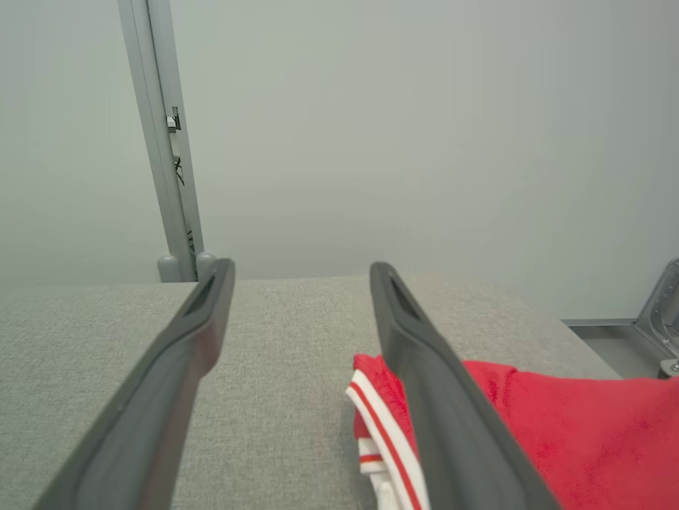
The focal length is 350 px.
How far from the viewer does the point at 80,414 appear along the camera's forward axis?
0.205 meters

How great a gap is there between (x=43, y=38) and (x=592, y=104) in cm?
83.6

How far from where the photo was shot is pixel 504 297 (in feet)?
1.248

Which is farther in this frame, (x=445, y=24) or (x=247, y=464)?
(x=445, y=24)

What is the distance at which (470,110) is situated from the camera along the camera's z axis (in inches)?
22.36

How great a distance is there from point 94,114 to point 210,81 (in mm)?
186

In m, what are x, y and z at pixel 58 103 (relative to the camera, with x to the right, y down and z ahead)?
(-0.424, -0.229, 0.472)

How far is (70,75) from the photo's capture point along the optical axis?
1.505 feet

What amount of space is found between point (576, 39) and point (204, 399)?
0.681 meters

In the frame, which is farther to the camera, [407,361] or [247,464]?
[247,464]

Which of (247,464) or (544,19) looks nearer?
(247,464)

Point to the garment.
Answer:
[598, 433]

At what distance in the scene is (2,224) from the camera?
53.7 centimetres

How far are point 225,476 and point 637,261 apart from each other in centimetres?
86.0

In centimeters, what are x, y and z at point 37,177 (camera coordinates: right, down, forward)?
(-49.6, -12.8, 51.3)

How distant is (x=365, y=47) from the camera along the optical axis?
1.668 feet

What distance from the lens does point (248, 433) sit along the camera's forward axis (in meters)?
0.207

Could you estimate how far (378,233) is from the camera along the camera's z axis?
65.6 cm
